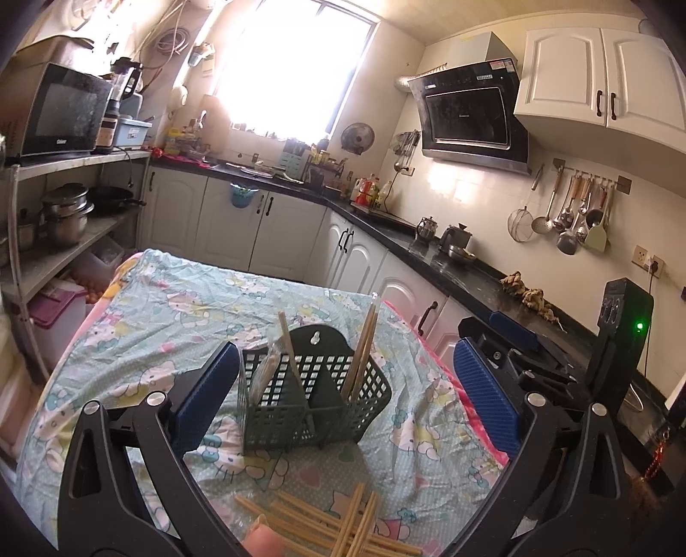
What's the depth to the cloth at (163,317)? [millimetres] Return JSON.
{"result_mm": 411}

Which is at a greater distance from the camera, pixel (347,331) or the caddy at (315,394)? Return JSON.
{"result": "pixel (347,331)"}

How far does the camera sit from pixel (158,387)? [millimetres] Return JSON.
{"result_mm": 277}

